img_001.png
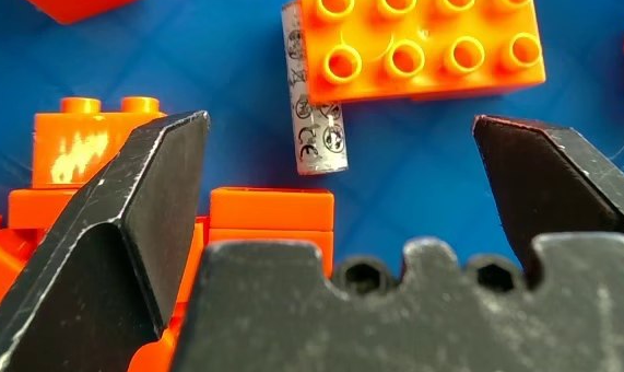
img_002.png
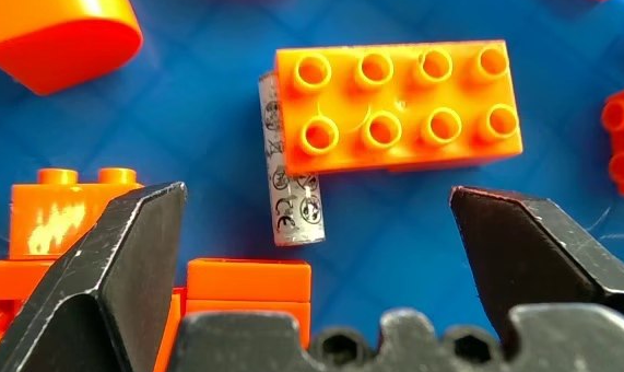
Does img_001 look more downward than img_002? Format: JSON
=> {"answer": "yes"}
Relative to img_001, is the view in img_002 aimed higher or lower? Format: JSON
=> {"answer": "higher"}
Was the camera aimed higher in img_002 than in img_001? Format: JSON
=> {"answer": "yes"}
